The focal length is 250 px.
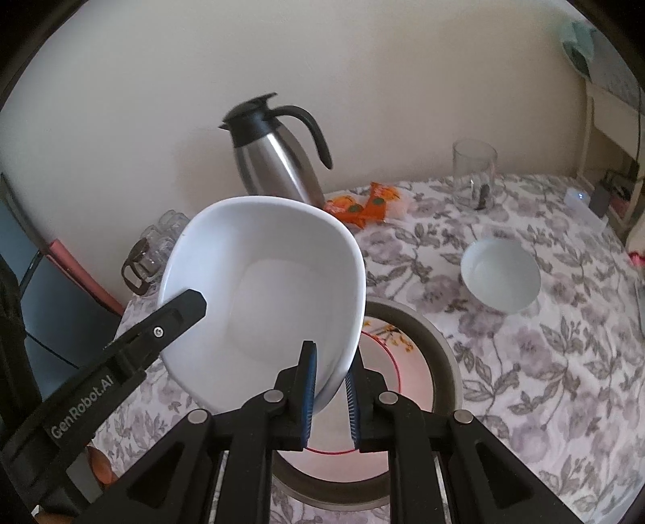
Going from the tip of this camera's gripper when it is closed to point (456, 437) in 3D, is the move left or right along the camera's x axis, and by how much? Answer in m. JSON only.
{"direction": "right", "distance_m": 0.037}

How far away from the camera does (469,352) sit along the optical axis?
25.7cm

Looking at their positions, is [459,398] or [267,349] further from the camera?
[459,398]

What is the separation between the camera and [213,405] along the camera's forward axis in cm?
11.5

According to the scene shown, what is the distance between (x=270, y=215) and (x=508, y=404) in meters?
0.305

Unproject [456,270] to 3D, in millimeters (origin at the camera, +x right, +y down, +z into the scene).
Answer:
(189, -20, 328)

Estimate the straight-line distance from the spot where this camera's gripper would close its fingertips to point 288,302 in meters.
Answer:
0.050

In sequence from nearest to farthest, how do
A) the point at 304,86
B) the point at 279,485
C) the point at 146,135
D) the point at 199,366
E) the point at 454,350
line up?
the point at 199,366, the point at 279,485, the point at 454,350, the point at 304,86, the point at 146,135

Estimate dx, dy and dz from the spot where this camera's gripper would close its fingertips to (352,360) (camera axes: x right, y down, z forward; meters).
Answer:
(0.010, -0.004, -0.029)

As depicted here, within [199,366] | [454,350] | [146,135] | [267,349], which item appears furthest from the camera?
[146,135]

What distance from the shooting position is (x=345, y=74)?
0.345 m

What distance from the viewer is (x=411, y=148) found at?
455mm

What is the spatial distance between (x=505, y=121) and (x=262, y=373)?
627mm

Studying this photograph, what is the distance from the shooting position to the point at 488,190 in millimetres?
337

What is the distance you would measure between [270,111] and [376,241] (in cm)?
27.8

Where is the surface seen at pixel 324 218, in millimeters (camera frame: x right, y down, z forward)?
(-1, -31, 116)

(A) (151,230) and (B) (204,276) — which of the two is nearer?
(B) (204,276)

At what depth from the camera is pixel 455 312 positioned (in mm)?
294

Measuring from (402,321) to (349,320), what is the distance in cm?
16.3

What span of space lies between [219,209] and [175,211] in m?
0.674

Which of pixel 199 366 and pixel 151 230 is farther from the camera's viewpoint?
pixel 151 230

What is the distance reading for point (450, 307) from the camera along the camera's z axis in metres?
0.300

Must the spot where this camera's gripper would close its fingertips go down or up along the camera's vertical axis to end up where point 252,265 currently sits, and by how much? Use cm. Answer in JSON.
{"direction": "up", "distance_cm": 4.9}

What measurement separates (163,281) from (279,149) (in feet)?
1.021

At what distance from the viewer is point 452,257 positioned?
34.2cm

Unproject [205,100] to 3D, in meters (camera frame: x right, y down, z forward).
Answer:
(-0.265, -0.402, 0.383)

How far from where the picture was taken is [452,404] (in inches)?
7.26
